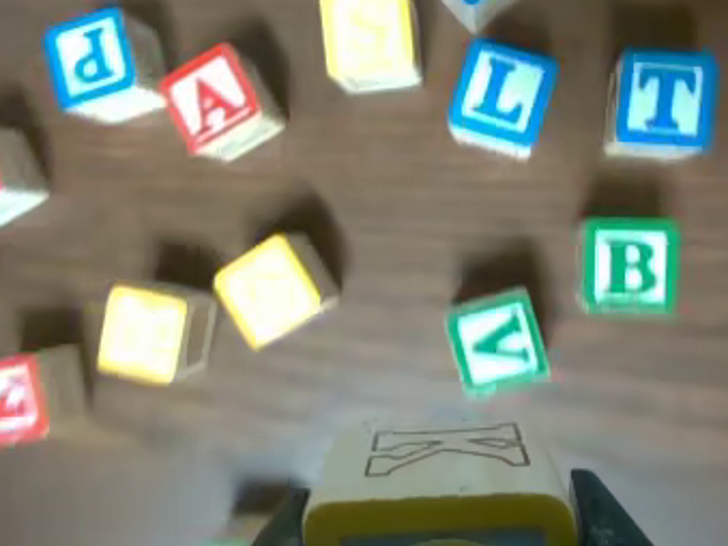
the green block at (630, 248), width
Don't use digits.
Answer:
Three centimetres.
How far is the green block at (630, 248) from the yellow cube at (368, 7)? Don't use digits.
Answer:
Twelve centimetres.
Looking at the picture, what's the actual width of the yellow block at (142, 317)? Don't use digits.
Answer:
Three centimetres.
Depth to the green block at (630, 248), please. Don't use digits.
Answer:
Twenty-three centimetres.
